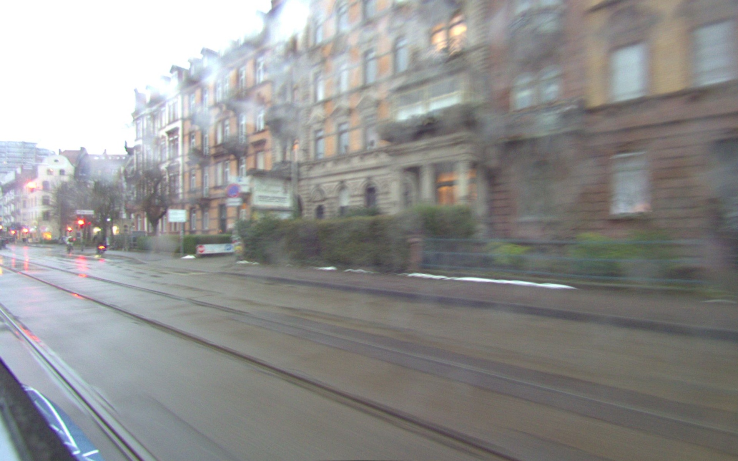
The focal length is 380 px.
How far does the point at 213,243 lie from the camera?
24.6m

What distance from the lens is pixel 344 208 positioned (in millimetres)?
21205

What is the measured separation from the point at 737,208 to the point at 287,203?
18.5m

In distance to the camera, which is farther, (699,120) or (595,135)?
(595,135)

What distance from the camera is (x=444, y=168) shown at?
18528mm

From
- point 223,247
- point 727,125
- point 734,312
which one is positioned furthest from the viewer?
point 223,247

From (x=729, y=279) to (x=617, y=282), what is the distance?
6.93ft

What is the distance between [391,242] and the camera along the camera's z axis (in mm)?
13135

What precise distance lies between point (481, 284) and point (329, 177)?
49.9 ft

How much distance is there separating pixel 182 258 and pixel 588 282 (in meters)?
23.3

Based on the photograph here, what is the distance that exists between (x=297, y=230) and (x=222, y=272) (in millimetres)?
3605

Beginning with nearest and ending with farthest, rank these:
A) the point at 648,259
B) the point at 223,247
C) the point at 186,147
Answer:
the point at 648,259
the point at 223,247
the point at 186,147

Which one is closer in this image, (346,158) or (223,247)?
(346,158)

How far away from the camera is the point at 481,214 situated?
1696cm

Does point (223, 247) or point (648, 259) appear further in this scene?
point (223, 247)

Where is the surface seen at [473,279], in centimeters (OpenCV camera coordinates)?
(322, 144, 1116)

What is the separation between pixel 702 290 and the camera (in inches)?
310

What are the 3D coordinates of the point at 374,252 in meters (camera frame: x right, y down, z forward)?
(0.40, 0.82, 13.68)

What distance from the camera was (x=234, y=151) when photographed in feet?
102

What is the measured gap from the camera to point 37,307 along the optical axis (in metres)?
8.36

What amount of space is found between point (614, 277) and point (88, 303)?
12295mm

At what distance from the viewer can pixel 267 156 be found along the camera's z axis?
93.8 ft

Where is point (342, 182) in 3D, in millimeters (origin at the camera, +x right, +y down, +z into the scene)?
(-1275, -2750, 23102)
